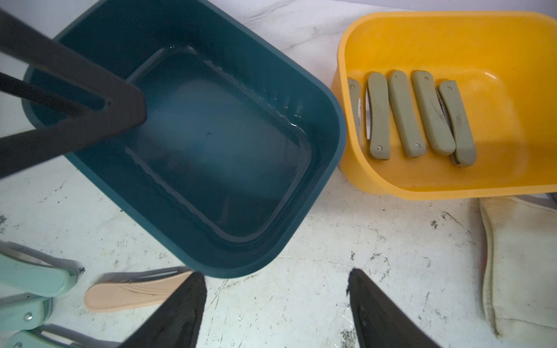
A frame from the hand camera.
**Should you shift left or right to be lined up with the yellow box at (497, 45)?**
Right

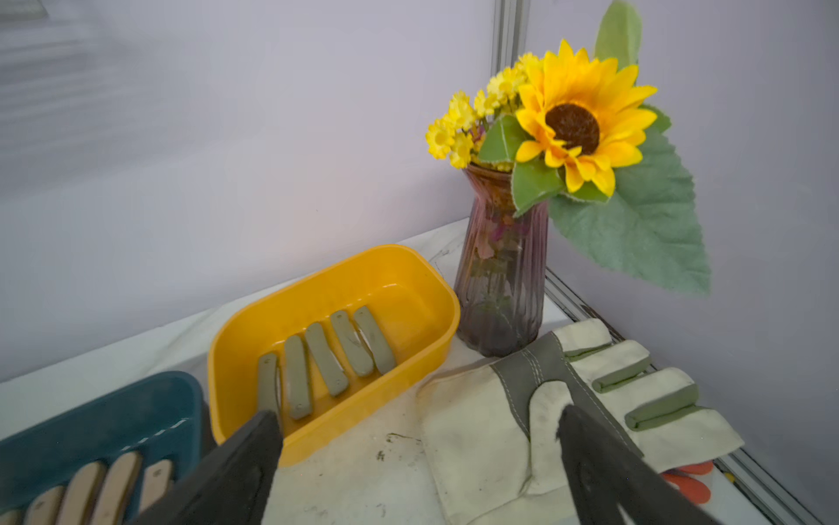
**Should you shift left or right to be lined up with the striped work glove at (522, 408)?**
Right

